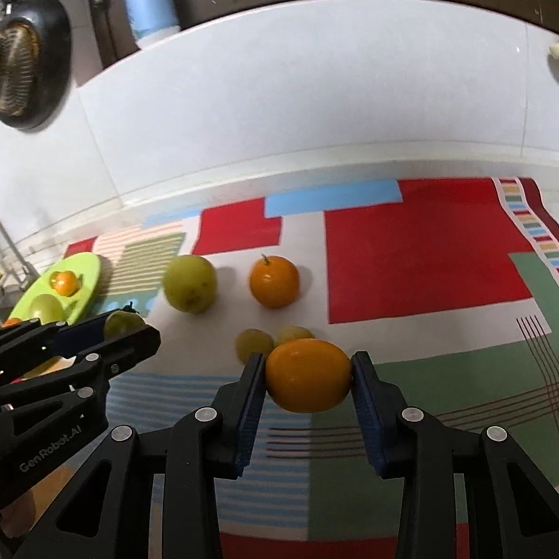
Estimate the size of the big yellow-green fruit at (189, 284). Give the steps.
True size ≈ 4.8 cm
Opposite edges: (189, 254), (189, 313)
Size in pixels = 313 - 254 = 59 px
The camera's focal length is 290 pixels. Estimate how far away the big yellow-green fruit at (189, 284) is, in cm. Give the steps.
Distance = focal length · true size / size in pixels = 290 · 4.8 / 59 = 23.6 cm
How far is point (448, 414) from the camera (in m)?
0.147
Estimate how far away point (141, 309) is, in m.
0.256
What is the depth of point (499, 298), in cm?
19.9
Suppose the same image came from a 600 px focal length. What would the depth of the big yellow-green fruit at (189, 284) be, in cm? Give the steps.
Distance = focal length · true size / size in pixels = 600 · 4.8 / 59 = 48.8 cm
